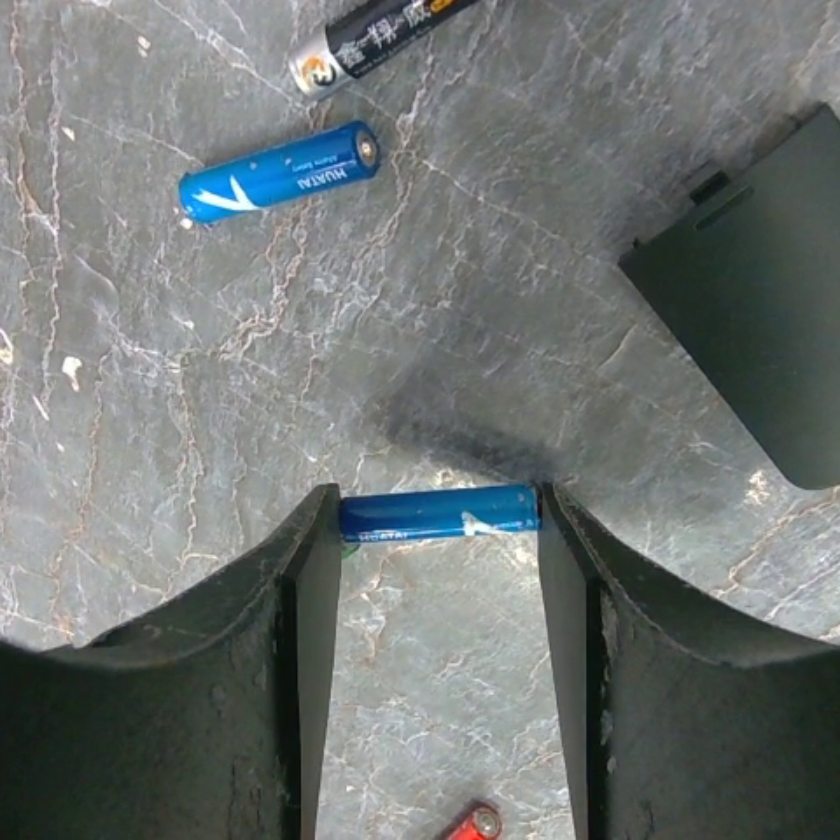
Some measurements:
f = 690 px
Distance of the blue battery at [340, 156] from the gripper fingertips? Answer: about 7.3 centimeters
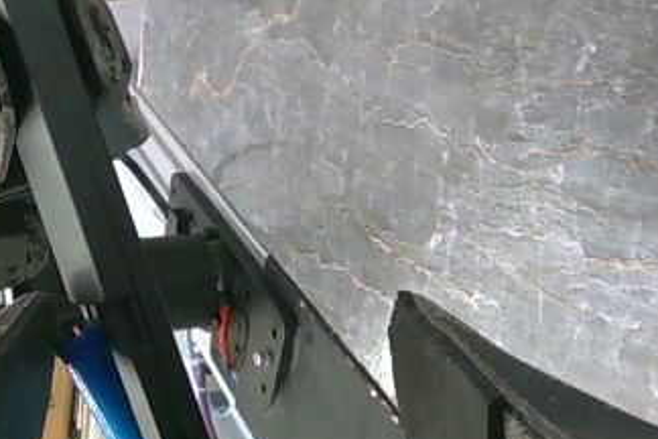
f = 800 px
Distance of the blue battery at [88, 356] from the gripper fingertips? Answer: about 2.6 centimeters
